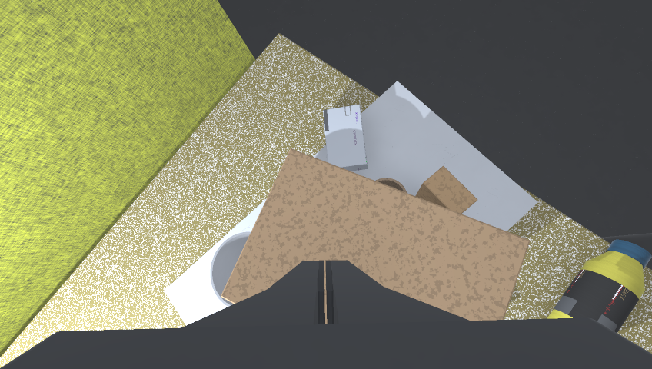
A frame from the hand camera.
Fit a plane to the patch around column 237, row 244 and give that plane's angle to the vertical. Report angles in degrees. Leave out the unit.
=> 2
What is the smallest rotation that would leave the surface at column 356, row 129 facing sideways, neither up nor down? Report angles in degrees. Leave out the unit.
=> 90
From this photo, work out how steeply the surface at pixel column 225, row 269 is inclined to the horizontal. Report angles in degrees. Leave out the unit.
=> 88
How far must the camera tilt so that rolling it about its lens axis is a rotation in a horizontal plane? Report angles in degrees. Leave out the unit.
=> 16
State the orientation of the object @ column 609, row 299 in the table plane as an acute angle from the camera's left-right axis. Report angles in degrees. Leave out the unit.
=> 52
